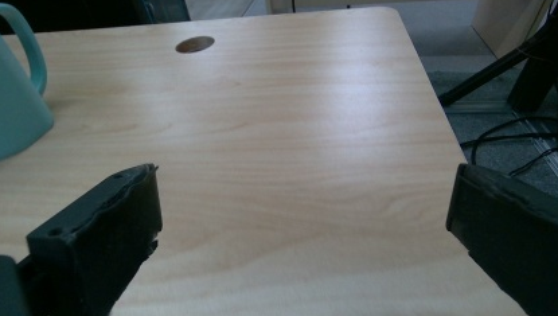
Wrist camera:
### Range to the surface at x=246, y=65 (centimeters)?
30.6 centimeters.

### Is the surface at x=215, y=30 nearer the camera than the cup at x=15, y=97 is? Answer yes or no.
No.

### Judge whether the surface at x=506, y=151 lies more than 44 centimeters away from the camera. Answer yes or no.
Yes.

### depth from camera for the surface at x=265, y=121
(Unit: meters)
0.233 meters.

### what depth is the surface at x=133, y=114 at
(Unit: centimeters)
26.3 centimeters.

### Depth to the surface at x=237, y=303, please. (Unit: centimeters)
13.6 centimeters.

